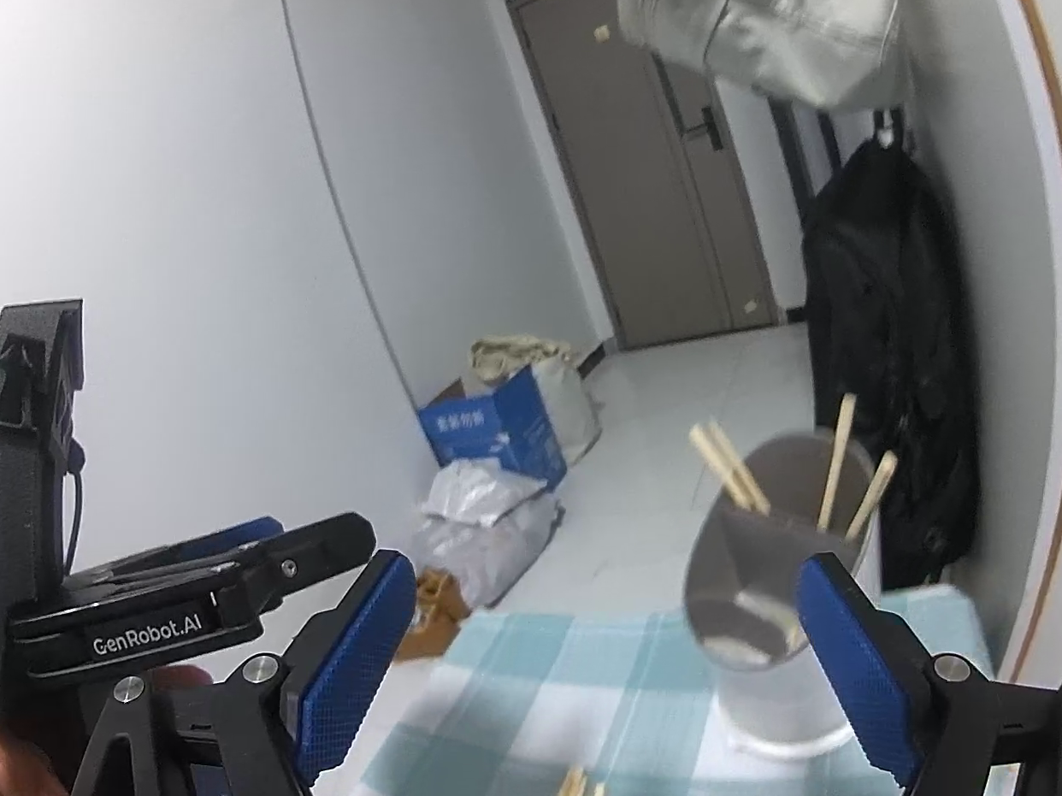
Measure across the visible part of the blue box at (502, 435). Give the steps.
Actual size ≈ 35.1 cm
Opposite edges: (438, 460), (548, 419)
Size in the image = √((548 - 438)² + (460 - 419)²) = 117 px
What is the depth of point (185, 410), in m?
0.83
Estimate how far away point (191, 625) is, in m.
0.09
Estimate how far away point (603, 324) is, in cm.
271.3
